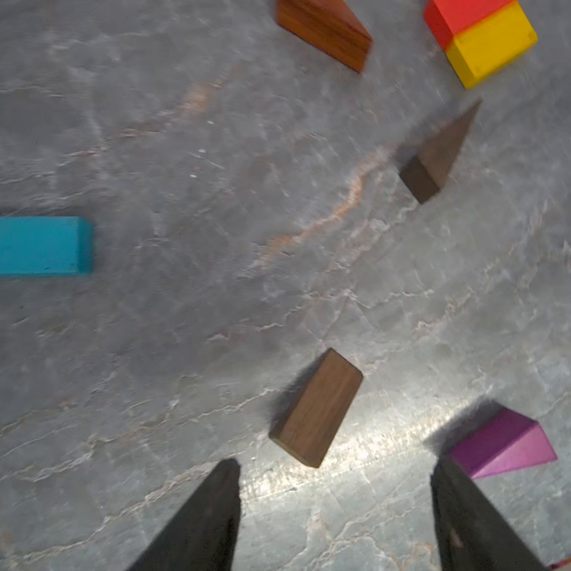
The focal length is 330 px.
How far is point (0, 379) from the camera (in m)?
0.185
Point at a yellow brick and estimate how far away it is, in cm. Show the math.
Position in the image: (497, 39)
Opposite edges: (453, 67), (528, 22)
Size in the image = √((528 − 453)² + (67 − 22)²) = 87 px
True size ≈ 5.9 cm
Distance = focal length × true size ÷ size in the image = 330 × 5.9 ÷ 87 = 22.4 cm
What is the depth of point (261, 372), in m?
0.207
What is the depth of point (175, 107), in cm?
20.7
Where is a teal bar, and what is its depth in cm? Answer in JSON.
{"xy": [33, 250], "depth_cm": 17.7}
